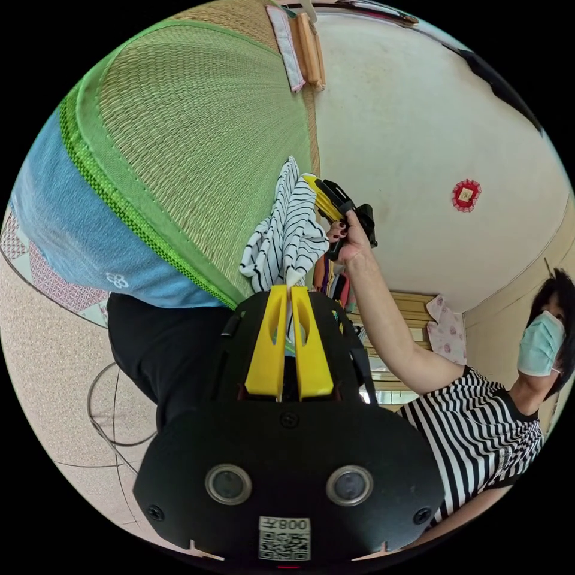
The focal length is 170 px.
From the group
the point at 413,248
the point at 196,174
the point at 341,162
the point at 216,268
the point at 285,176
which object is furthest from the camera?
the point at 413,248

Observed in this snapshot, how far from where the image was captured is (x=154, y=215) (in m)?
0.120

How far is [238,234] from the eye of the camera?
27.9cm

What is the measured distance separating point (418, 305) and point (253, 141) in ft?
11.697

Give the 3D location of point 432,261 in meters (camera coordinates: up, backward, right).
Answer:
(0.459, -1.992, 2.150)

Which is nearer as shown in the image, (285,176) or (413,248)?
(285,176)

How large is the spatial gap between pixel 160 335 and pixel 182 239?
17.5 cm

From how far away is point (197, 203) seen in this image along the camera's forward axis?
6.85 inches

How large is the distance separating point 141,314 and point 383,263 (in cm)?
275.1

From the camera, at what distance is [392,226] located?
1743 millimetres

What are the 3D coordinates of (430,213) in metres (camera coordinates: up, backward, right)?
(0.887, -1.397, 1.598)

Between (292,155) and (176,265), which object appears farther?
(292,155)

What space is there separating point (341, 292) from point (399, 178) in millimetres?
1650

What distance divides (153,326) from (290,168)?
597mm

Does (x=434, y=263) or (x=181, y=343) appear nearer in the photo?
(x=181, y=343)

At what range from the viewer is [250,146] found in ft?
0.890

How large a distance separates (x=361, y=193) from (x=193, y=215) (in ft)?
6.071

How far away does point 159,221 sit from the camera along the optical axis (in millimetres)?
127

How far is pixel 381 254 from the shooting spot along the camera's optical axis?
220.7 centimetres

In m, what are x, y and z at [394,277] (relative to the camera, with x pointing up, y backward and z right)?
(0.253, -2.559, 1.773)

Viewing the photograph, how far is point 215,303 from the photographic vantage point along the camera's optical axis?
0.935 feet

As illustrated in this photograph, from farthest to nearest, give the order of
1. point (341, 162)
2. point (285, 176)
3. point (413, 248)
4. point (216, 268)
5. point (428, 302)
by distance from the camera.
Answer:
point (428, 302)
point (413, 248)
point (341, 162)
point (285, 176)
point (216, 268)

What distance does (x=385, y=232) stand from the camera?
73.19 inches
